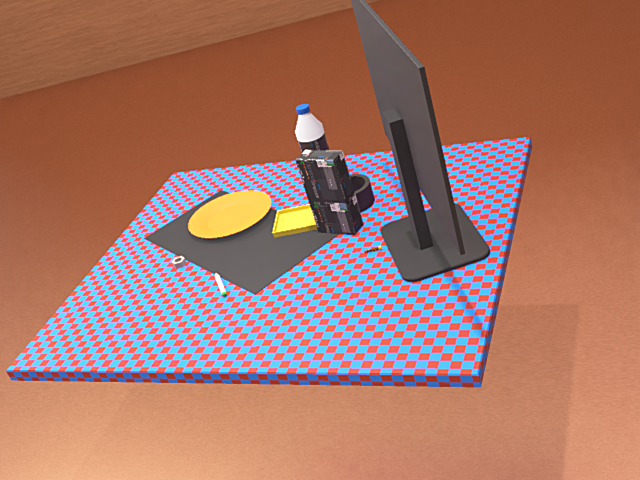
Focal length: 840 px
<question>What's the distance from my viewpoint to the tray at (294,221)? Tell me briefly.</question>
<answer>Depth: 1.84 m.</answer>
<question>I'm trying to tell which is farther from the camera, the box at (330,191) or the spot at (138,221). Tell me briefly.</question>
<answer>The spot at (138,221) is further away.</answer>
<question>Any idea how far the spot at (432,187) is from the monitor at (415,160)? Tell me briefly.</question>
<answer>About 0.11 m apart.</answer>
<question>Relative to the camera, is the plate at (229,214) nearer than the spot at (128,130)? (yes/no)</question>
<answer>yes</answer>
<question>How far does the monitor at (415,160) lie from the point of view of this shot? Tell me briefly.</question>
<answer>Maybe 1.49 m.</answer>
